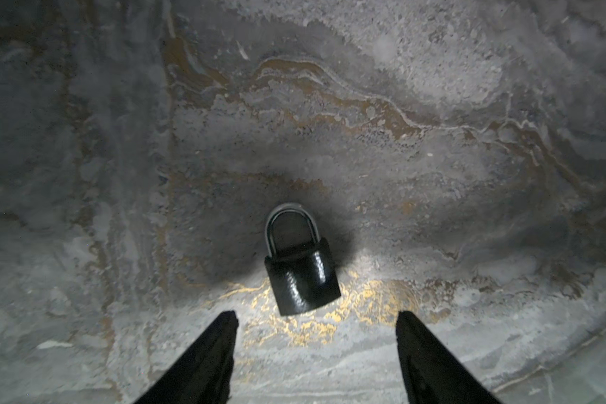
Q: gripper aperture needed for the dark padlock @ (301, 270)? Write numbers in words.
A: three centimetres
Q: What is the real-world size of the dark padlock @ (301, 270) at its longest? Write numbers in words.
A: five centimetres
